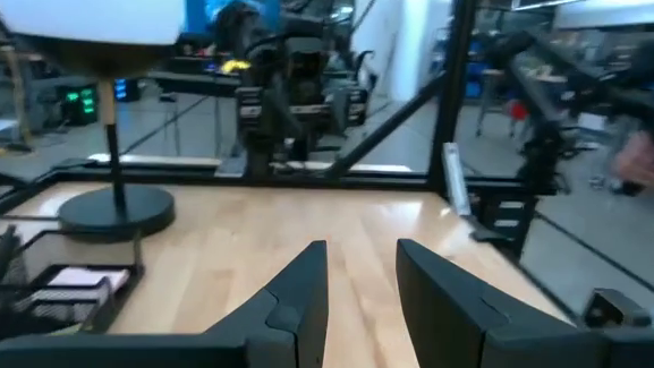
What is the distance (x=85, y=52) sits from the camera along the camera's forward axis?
404mm

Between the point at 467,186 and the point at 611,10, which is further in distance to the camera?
the point at 611,10

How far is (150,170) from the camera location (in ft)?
2.360

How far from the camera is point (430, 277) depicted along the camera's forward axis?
7.8cm

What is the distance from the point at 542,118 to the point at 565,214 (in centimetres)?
267.9

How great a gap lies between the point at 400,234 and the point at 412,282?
48.8 centimetres

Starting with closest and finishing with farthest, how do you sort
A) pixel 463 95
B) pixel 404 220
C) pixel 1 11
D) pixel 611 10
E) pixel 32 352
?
1. pixel 32 352
2. pixel 1 11
3. pixel 404 220
4. pixel 463 95
5. pixel 611 10

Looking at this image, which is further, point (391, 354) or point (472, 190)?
point (472, 190)

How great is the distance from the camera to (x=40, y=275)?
1.259ft

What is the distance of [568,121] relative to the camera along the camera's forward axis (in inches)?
28.22

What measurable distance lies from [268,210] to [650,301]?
7.418 ft

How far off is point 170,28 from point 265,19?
24.2 cm

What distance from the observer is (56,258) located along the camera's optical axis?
403 mm

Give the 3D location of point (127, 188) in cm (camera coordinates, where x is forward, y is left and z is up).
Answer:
(58.9, 32.2, -0.8)

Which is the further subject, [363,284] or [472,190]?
[472,190]

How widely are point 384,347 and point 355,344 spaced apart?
0.092 ft

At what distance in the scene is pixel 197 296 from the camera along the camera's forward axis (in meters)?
0.394

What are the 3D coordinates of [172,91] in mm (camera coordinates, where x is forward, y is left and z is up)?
(1344, 567, 341)

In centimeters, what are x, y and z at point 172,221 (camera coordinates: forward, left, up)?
(55.0, 23.2, -5.7)

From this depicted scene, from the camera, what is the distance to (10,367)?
35 mm

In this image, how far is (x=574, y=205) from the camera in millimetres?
3134

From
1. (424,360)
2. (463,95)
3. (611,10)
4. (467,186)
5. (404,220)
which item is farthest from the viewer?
(611,10)

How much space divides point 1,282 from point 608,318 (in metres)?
0.528
